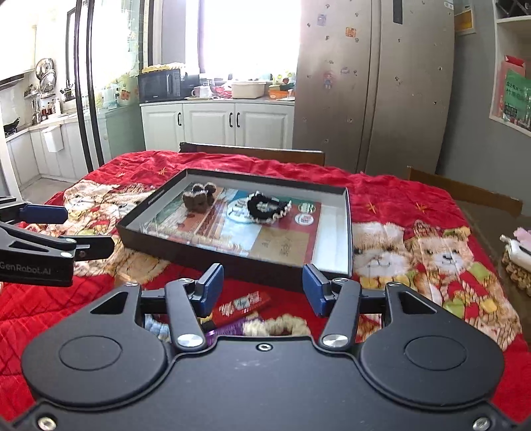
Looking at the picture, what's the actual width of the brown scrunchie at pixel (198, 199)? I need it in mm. 55 millimetres.
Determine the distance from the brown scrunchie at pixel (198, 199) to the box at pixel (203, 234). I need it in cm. 6.5 centimetres.
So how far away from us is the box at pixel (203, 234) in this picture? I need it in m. 0.356 metres.
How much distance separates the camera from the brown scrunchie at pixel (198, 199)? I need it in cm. 39.2 centimetres.
